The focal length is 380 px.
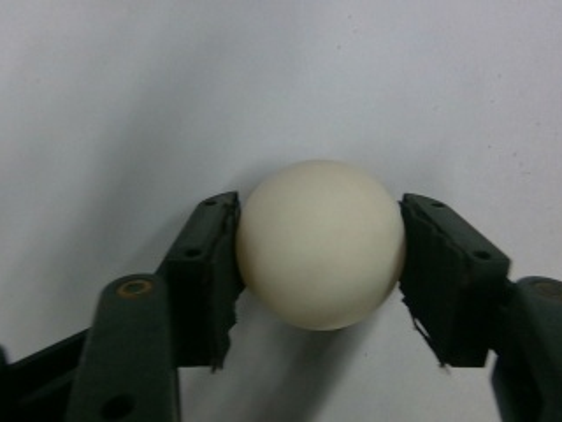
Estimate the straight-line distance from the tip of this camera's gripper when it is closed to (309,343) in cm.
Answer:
3.1

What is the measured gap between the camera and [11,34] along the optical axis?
0.106 metres

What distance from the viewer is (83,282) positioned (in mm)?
108

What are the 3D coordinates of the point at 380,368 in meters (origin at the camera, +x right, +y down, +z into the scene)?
(0.029, 0.046, 0.111)

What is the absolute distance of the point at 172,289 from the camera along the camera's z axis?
0.068 m

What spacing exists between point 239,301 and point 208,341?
4.0 centimetres

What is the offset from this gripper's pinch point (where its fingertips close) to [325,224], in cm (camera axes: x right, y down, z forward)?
(-0.3, -0.5, -4.5)

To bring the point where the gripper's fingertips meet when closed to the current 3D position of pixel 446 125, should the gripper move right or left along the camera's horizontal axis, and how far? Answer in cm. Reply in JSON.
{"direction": "right", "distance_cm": 3.8}

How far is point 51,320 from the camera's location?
0.108 meters

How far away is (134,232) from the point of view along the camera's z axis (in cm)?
10.8

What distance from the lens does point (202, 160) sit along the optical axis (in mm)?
109

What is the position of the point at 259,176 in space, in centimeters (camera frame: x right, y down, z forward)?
(-0.6, -1.0, 10.9)

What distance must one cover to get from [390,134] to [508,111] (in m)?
0.036

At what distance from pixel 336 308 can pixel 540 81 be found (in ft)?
0.314

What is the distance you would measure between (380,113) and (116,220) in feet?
0.266

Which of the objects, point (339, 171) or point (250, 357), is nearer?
point (339, 171)

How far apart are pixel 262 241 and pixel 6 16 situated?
0.101m

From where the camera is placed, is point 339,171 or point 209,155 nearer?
point 339,171

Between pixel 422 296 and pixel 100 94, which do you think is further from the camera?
pixel 100 94

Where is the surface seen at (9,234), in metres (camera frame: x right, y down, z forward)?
(-0.077, 0.007, 0.107)

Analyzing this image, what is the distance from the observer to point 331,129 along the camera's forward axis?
10.9 cm

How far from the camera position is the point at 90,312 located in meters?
0.109

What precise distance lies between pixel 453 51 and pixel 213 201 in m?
0.081

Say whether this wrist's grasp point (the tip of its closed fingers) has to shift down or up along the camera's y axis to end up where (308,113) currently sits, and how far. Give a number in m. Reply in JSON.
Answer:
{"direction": "up", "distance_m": 0.035}

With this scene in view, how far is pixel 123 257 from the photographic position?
0.356 ft
